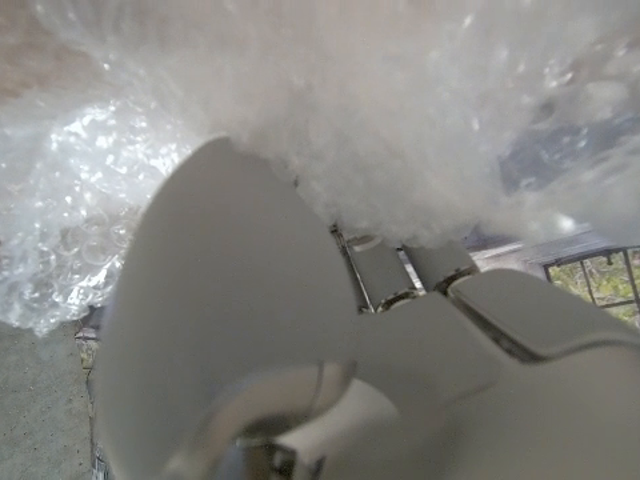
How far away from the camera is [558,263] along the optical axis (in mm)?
479

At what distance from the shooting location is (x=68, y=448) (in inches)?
31.68

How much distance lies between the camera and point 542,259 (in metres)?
0.49

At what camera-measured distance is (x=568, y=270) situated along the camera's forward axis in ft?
1.55

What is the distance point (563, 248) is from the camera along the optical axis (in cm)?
48.2

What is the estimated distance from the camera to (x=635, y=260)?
1.459 feet
